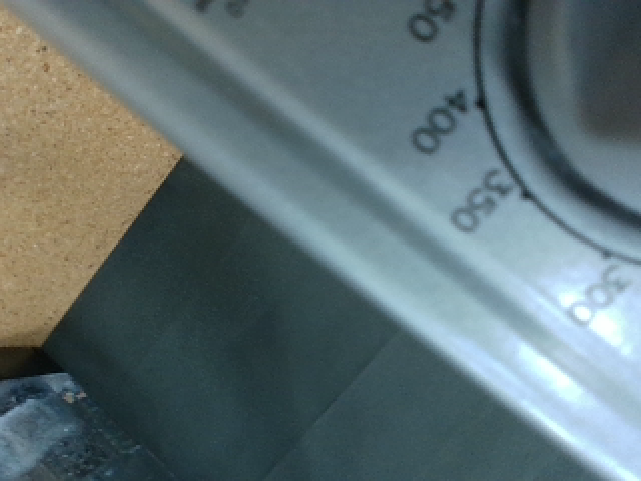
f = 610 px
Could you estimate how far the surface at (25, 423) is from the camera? About 390 mm
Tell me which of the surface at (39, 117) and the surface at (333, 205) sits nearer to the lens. The surface at (333, 205)
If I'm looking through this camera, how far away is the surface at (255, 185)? About 59 mm
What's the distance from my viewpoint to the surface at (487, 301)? About 59 mm
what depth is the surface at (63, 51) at About 60 mm
